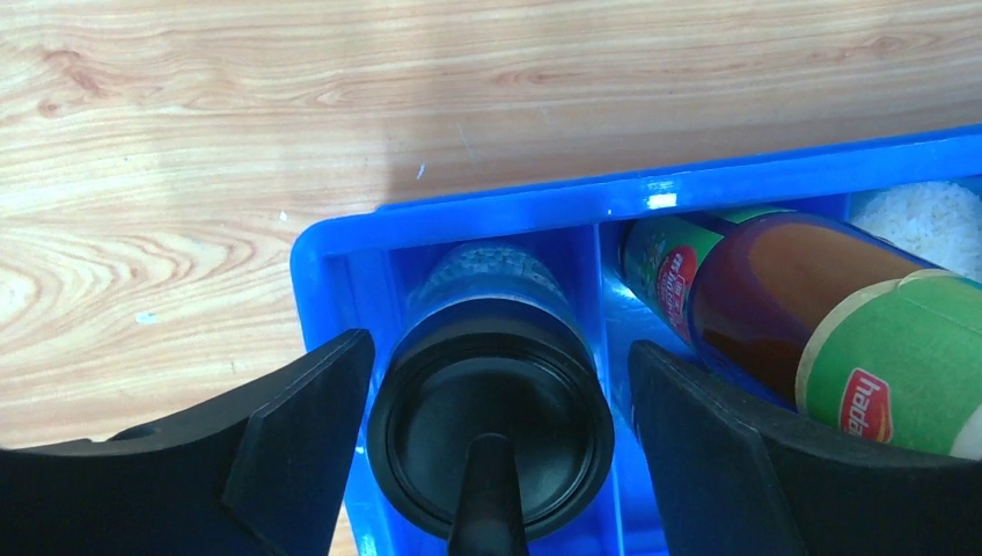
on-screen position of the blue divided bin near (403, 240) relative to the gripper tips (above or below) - Above
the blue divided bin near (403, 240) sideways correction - Left: 2.6 centimetres
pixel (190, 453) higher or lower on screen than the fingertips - Lower
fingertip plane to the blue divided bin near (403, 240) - 1.6 centimetres
